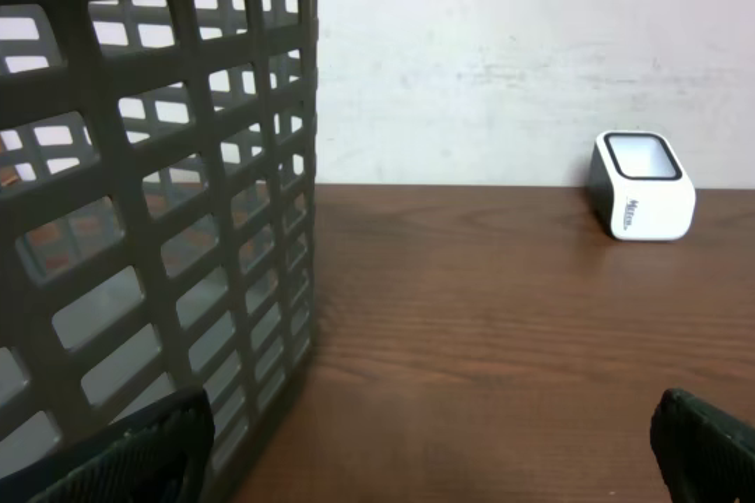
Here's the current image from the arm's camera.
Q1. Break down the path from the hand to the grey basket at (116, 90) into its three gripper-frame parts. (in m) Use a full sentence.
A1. For the tool tip to get to the grey basket at (116, 90), move it 0.08 meters left, 0.06 meters up and 0.05 meters forward.

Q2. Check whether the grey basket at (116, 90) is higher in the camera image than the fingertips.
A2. Yes.

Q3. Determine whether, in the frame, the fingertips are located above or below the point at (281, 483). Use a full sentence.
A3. In the frame, the fingertips are above the point at (281, 483).

